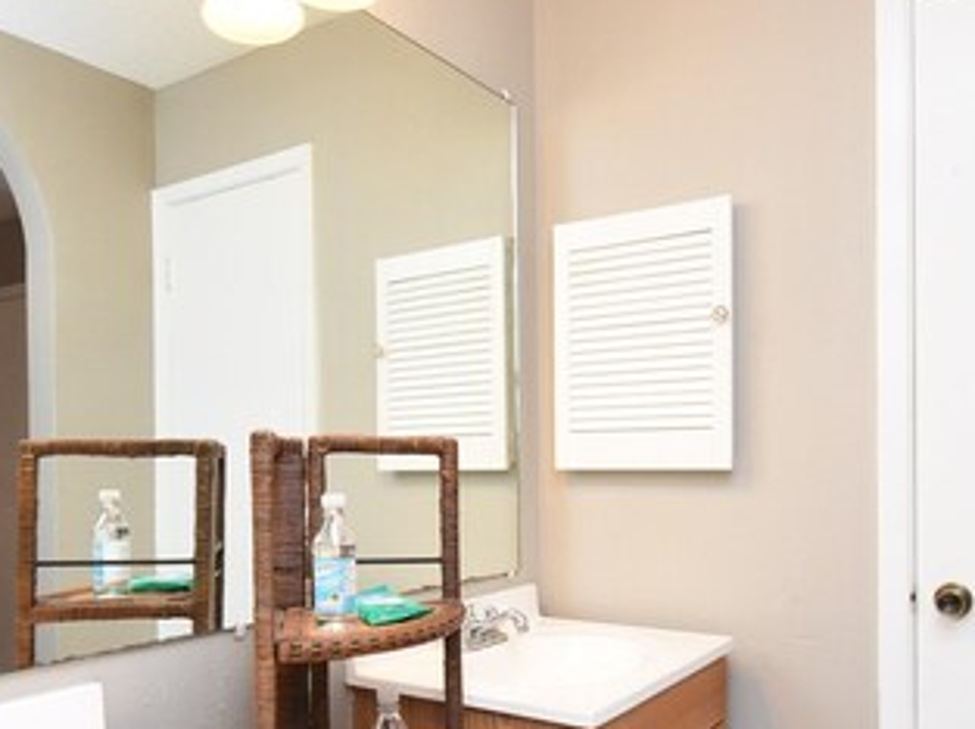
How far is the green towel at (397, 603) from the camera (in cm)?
131.7
